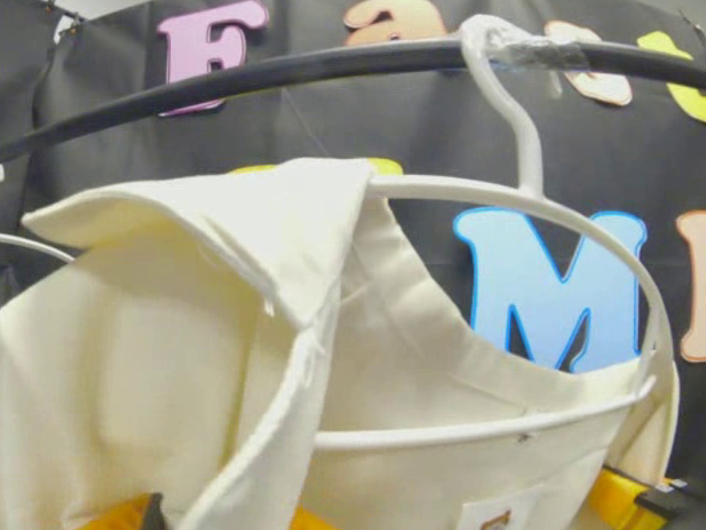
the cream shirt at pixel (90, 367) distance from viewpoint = 11 centimeters
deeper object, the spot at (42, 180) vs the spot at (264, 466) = The spot at (42, 180)
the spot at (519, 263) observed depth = 79 centimeters
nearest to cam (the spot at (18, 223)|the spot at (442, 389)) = The spot at (442, 389)
